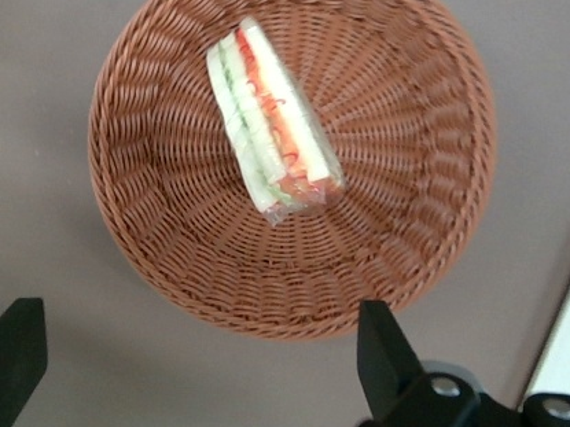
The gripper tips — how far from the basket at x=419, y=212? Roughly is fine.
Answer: Approx. 0.29 metres
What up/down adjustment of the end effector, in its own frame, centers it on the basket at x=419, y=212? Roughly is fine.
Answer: Down 0.05 metres
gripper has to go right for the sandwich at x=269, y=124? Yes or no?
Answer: Yes
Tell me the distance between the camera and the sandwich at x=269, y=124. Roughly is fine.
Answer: Approx. 0.34 metres
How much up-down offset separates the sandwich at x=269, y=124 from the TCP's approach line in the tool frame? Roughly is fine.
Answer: Up 0.03 metres
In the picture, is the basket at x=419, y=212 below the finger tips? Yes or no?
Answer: No
